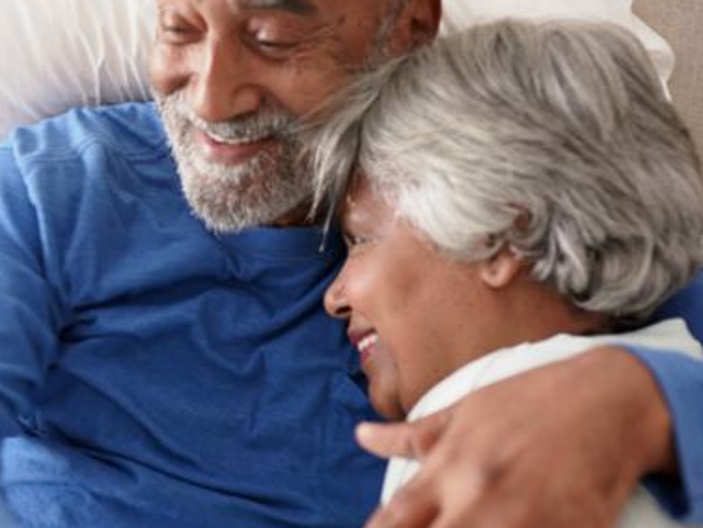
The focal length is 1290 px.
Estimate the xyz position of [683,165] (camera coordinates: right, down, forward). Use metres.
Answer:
(0.28, -0.08, 1.12)

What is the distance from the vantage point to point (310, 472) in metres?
1.23

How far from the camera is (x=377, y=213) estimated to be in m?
1.16

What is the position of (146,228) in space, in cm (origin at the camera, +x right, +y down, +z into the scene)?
(-21, -4, 128)

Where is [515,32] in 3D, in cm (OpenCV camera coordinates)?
(14, -20, 115)

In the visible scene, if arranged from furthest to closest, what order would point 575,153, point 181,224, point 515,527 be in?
point 181,224
point 575,153
point 515,527

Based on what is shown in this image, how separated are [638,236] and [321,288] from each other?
0.35 metres

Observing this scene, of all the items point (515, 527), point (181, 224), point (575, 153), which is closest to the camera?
point (515, 527)

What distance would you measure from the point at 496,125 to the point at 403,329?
0.19 metres

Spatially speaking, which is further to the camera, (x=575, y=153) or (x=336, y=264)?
(x=336, y=264)

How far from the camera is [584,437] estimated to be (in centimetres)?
91

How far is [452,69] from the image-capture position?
3.74ft

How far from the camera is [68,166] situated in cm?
127

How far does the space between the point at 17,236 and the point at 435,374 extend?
16.4 inches

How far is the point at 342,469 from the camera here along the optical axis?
1236 mm

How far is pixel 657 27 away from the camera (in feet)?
5.38

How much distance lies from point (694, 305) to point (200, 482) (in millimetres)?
488

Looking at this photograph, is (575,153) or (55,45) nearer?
(575,153)

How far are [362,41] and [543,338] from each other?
1.16ft

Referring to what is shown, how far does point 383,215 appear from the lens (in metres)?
1.16

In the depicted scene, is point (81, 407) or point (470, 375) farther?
point (81, 407)

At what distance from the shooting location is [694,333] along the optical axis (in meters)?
1.20

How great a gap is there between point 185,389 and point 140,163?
249 millimetres
